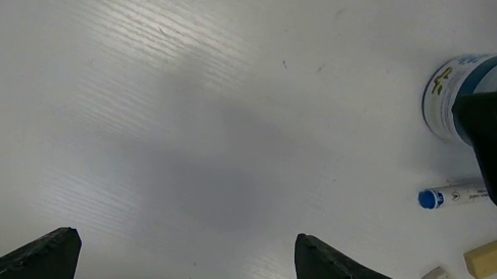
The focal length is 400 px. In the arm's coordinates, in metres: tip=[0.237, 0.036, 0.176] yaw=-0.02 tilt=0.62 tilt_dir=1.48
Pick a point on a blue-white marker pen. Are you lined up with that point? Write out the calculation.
Blue-white marker pen: pixel (433, 198)
Where the gripper would land, going straight down: (183, 159)
Offset right in the picture ≈ 0.196 m
Offset up in the picture ≈ -0.030 m
Picture right, in the arm's axes = (cos(yaw), sin(yaw)) = (cos(-0.02), sin(-0.02)) = (1.000, -0.020)
Picture up, in the arm's axes = (-sin(yaw), cos(yaw)) = (0.020, 1.000)
Move = offset right × picture right + offset up × picture up = 0.196 × (1.000, -0.020) + (-0.030) × (0.020, 1.000) = (0.195, -0.034) m
Goal = tip + move = (0.237, 0.036) + (0.195, -0.034) = (0.432, 0.002) m
Distance to move = √(0.195² + (-0.034)²) = 0.198 m
Lined up (within 0.02 m)? 0.198 ≥ 0.02, so no
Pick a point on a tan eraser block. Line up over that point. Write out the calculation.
Tan eraser block: pixel (492, 258)
Where the gripper would land, going straight down: (183, 159)
Offset right in the picture ≈ 0.258 m
Offset up in the picture ≈ -0.083 m
Picture right, in the arm's axes = (cos(yaw), sin(yaw)) = (cos(-0.02), sin(-0.02)) = (1.000, -0.020)
Picture up, in the arm's axes = (-sin(yaw), cos(yaw)) = (0.020, 1.000)
Move = offset right × picture right + offset up × picture up = 0.258 × (1.000, -0.020) + (-0.083) × (0.020, 1.000) = (0.256, -0.088) m
Goal = tip + move = (0.237, 0.036) + (0.256, -0.088) = (0.493, -0.052) m
Distance to move = √(0.256² + (-0.088)²) = 0.271 m
Lined up to begin with (within 0.02 m)? 0.271 ≥ 0.02, so no
